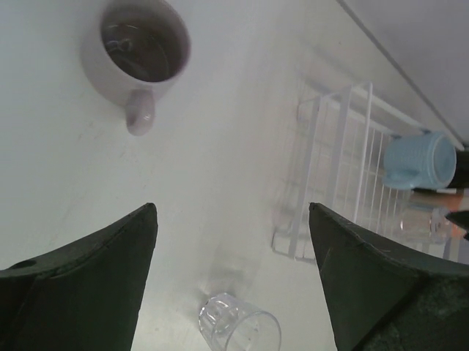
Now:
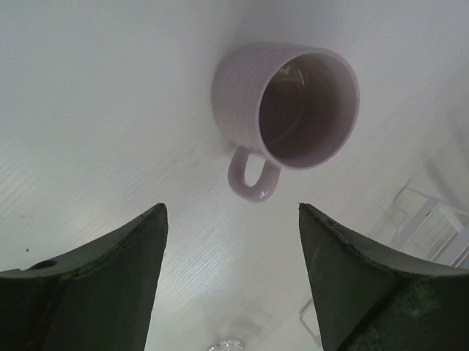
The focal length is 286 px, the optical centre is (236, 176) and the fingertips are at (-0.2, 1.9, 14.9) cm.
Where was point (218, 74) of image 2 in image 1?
[82, 54]
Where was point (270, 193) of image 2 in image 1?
[151, 114]
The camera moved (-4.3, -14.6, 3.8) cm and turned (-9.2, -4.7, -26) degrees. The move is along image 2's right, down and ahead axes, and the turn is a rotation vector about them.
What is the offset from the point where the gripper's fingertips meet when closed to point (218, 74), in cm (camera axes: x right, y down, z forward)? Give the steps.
Match in image 1: (82, 54)
Lens distortion: small
With the camera's turn undone = (82, 54) rotated by (9.2, 4.7, 26) degrees = (179, -54)
Shift in y = -54 - 74 = -128 px
Pixels from centre = -54 - 176 = -230 px
Depth = (focal length · move down - pixels from centre · move ahead) / shift = (286 · (-14.6) - (-230) · 3.8) / (-128) = (-4175.6 - (-874)) / (-128) = -3301.6 / (-128) = 25.8 cm
Right of the camera = (x - centre x) · depth / focal length = (218 - 236) · 25.8 / 286 = -1.6 cm
Down from the camera = (y - centre y) · depth / focal length = (74 - 176) · 25.8 / 286 = -9.2 cm
Offset = (right, down, depth) - fingertips = (-1.6, -9.2, 25.8) - (-0.2, 1.9, 14.9) = (-1.4, -11.1, 10.9) cm
If I closed now, would that point be between the fingertips? no
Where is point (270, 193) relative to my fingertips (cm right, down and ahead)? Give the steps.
Match in image 1: (151, 114)
Lens distortion: small
With the camera's turn undone = (151, 114) rotated by (9.2, 4.7, 26) degrees = (219, 39)
Shift in y = 39 - 193 = -154 px
Pixels from centre = 39 - 176 = -137 px
Depth = (focal length · move down - pixels from centre · move ahead) / shift = (286 · (-14.6) - (-137) · 3.8) / (-154) = (-4175.6 - (-520.6)) / (-154) = -3655 / (-154) = 23.7 cm
Right of the camera = (x - centre x) · depth / focal length = (270 - 236) · 23.7 / 286 = 2.8 cm
Down from the camera = (y - centre y) · depth / focal length = (193 - 176) · 23.7 / 286 = 1.4 cm
Offset = (right, down, depth) - fingertips = (2.8, 1.4, 23.7) - (-0.2, 1.9, 14.9) = (3.0, -0.5, 8.8) cm
If I closed now, would that point be between the fingertips? no
